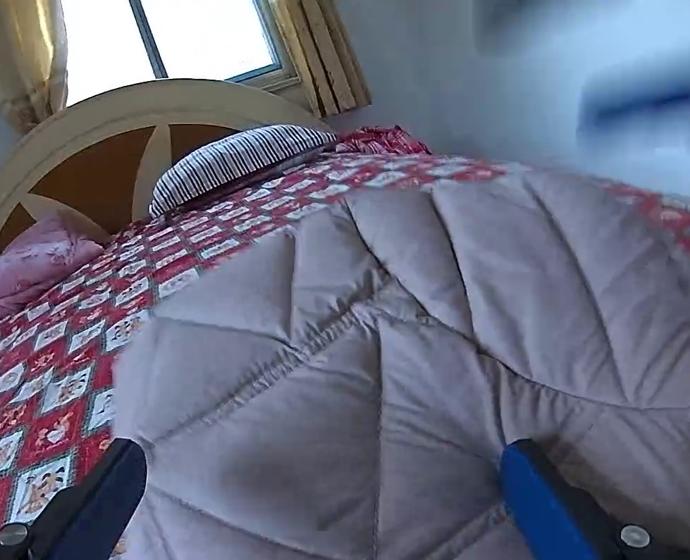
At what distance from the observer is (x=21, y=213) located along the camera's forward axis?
1340 mm

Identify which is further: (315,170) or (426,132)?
(426,132)

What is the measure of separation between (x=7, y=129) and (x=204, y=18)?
38.08 inches

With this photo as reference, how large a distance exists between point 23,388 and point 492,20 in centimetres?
191.5

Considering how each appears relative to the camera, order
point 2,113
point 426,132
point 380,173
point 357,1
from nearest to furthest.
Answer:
point 380,173 → point 2,113 → point 357,1 → point 426,132

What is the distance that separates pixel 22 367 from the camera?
1.906ft

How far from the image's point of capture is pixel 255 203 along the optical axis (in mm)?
1112

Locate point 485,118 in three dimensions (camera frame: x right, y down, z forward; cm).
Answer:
(65.6, -75.9, 186.1)

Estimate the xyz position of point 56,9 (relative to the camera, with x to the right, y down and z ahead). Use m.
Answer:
(-1.098, -1.104, 1.174)

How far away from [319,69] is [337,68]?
78 mm

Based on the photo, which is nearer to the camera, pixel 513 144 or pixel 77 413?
pixel 77 413

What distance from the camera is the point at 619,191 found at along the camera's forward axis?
0.521 m

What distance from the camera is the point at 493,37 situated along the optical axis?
153.9 cm

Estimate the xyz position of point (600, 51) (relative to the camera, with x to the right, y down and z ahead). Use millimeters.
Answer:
(881, -799, 1150)

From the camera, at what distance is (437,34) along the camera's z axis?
1797 millimetres

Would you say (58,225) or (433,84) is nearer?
(58,225)

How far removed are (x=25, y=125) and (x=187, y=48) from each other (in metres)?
0.758

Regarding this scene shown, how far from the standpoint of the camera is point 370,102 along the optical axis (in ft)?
5.962

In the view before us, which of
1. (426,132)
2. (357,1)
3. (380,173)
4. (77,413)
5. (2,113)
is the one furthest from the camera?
(426,132)

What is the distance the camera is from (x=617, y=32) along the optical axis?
1.044 m

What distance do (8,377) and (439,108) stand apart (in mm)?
2117

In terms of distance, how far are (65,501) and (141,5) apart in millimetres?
2011

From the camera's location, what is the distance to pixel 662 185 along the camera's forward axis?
46.80 inches
